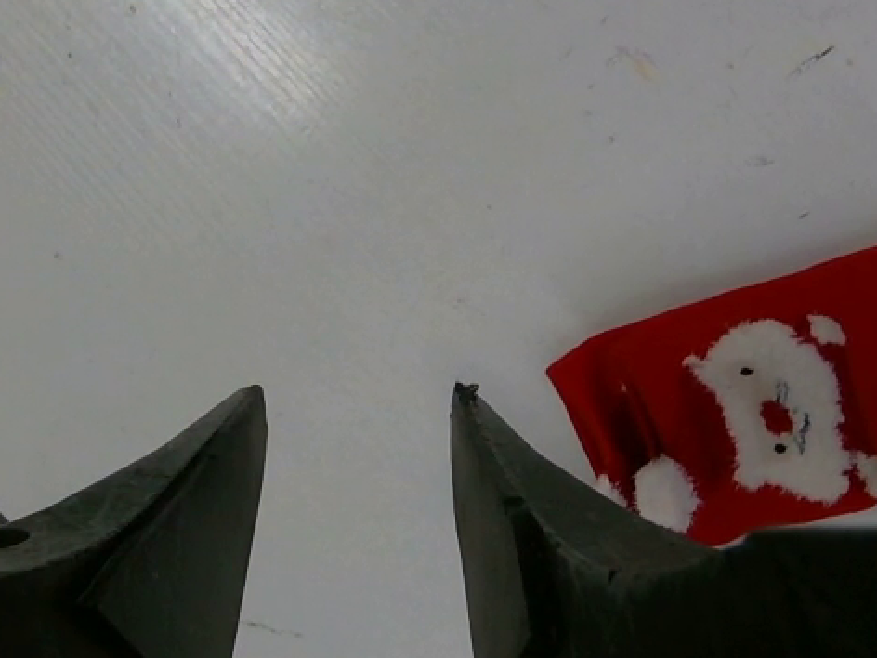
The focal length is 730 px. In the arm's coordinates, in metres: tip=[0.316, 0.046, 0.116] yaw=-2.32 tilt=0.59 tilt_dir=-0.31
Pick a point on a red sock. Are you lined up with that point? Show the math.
Red sock: at (788, 400)
Going straight down, the gripper lands at: (455, 266)
Error right in the picture ≈ 0.104 m
Error up in the picture ≈ -0.031 m
Picture right, in the arm's axes = (cos(yaw), sin(yaw)) = (cos(-2.32), sin(-2.32)) = (-0.681, -0.732)
Picture up, in the arm's axes = (-sin(yaw), cos(yaw)) = (0.732, -0.681)
Move = error right × picture right + error up × picture up = 0.104 × (-0.681, -0.732) + (-0.031) × (0.732, -0.681) = (-0.094, -0.055) m
Target = tip + move = (0.316, 0.046) + (-0.094, -0.055) = (0.222, -0.009) m
Length of the move = √((-0.094)² + (-0.055)²) = 0.109 m
Lined up (within 0.02 m)? 0.109 ≥ 0.02, so no
